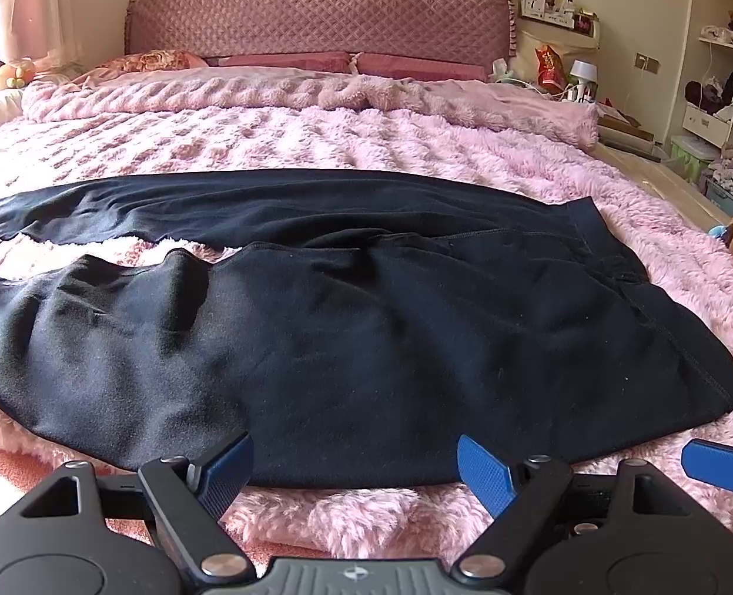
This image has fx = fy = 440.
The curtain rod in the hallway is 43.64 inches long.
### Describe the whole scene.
A dark pair of trousers or similar garment lies across a bed covered with a fluffy pink blanket. Behind it are pillows and a quilted pink headboard, with a small lamp and assorted items off to the right. Black gripper parts with blue pads are visible at the bottom of the view.

### In the actual world, point x=582, y=122 is how far from the pink bed at pixel x=353, y=136?
604 mm

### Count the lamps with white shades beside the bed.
There is one lamp with a white shade.

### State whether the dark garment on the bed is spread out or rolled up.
Spread out

### Does the pink bed at pixel x=353, y=136 fall at a range of less than 400 mm from the camera? Answer yes or no.
no

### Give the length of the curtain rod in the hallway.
The curtain rod in the hallway is 43.64 inches long.

